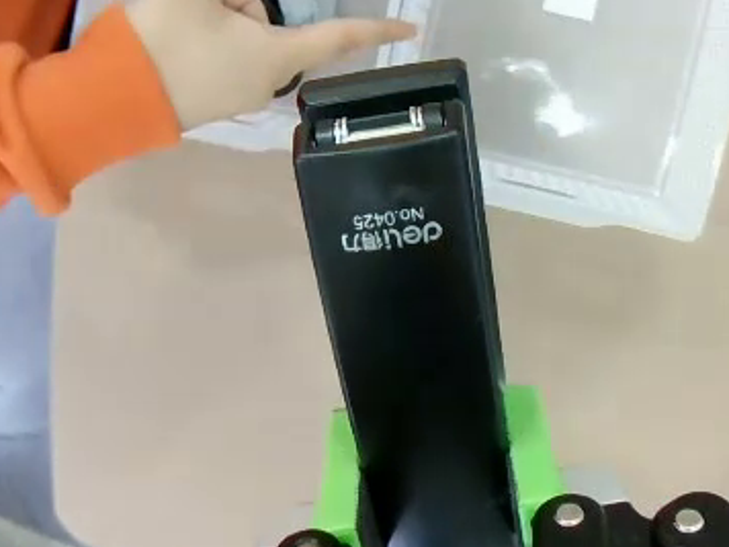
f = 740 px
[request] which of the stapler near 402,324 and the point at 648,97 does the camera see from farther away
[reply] The point at 648,97 is farther.
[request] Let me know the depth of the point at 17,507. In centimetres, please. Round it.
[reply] 151 cm.
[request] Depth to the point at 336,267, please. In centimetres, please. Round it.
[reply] It's roughly 13 cm from the lens.
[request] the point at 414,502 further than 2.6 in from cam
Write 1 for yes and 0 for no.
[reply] 1
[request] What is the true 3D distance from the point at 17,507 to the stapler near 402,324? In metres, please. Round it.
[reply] About 1.68 m.
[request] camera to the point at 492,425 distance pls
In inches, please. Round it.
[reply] About 5 in from the camera.
